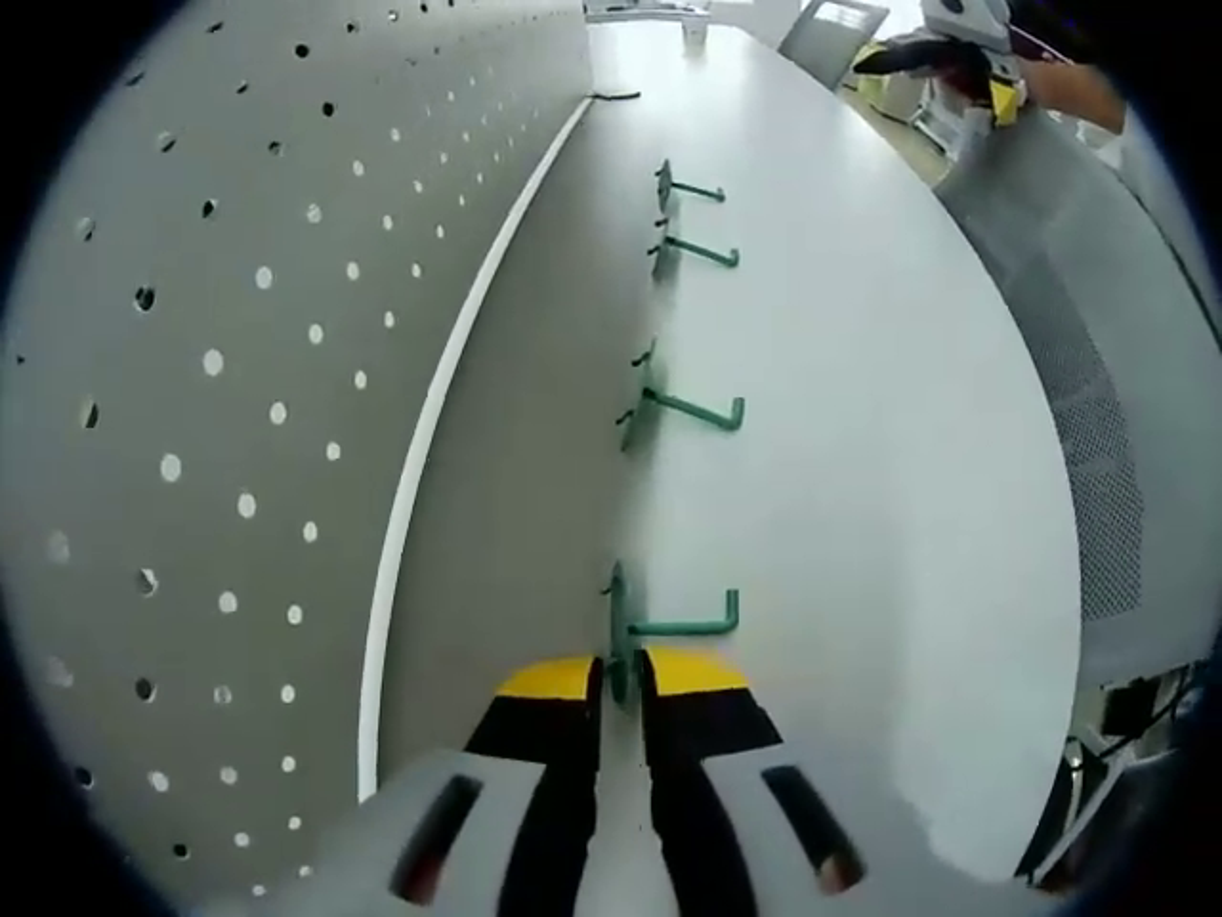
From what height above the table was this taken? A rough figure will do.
14 cm
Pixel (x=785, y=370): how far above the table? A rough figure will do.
0 cm
